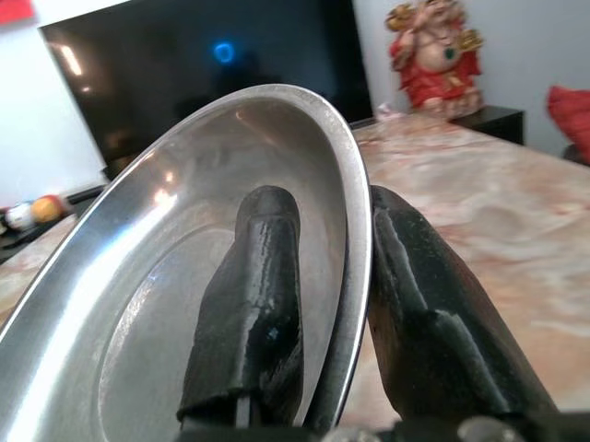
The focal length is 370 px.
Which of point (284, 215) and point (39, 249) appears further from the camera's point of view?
point (39, 249)

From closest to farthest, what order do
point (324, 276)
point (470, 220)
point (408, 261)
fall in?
1. point (408, 261)
2. point (324, 276)
3. point (470, 220)

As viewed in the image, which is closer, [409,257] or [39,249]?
[409,257]

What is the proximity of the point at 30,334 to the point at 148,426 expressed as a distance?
0.093 m

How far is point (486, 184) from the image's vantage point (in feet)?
1.419

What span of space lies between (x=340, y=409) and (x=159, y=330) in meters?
0.127

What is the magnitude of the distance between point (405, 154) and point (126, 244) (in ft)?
1.664

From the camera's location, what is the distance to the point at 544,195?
0.375 meters

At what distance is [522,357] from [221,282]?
55 mm

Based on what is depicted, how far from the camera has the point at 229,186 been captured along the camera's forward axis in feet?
0.603

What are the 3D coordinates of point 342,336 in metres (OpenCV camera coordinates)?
(0.009, 0.021, 0.064)

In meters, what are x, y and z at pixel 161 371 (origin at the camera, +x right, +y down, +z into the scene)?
(-0.053, 0.062, 0.150)

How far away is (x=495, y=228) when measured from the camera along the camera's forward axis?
0.347 meters

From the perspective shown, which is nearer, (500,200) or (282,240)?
(282,240)

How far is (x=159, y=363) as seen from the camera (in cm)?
15.3

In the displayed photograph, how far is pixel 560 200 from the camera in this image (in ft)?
1.179

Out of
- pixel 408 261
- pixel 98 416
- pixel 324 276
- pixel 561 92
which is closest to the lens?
pixel 408 261

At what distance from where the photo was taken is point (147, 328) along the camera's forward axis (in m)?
0.172

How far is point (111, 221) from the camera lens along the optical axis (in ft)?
0.695

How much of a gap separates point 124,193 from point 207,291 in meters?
0.167

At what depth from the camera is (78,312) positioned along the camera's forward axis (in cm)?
19.7

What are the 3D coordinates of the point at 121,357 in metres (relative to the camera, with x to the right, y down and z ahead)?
(-0.079, 0.065, 0.171)
